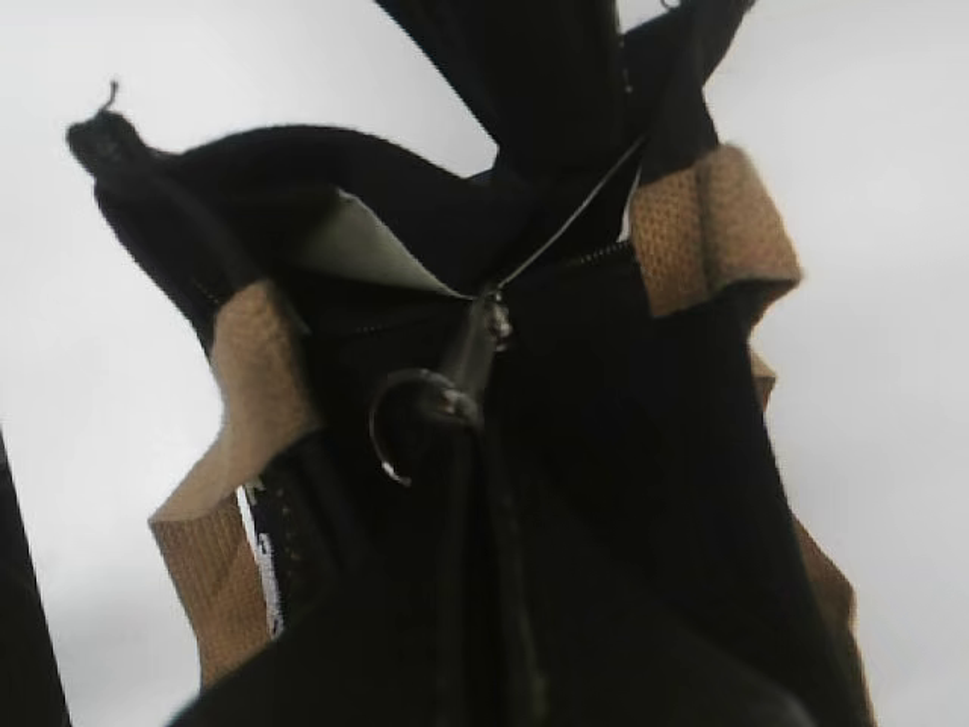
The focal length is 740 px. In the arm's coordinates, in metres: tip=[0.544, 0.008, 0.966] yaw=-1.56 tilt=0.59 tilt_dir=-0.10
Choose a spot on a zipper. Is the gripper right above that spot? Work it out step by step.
Zipper: at (603, 255)
Going straight down, the gripper lands at: (437, 468)
Error right in the picture ≈ 0.021 m
Error up in the picture ≈ 0.041 m
Picture right, in the arm's axes = (cos(yaw), sin(yaw)) = (cos(-1.56), sin(-1.56)) = (0.011, -1.000)
Picture up, in the arm's axes = (-sin(yaw), cos(yaw)) = (1.000, 0.011)
Move = error right × picture right + error up × picture up = 0.021 × (0.011, -1.000) + 0.041 × (1.000, 0.011) = (0.041, -0.021) m
Target = tip + move = (0.544, 0.008) + (0.041, -0.021) = (0.585, -0.013) m
Length of the move = √(0.041² + (-0.021)²) = 0.046 m
Lined up (within 0.02 m)? 0.046 ≥ 0.02, so no
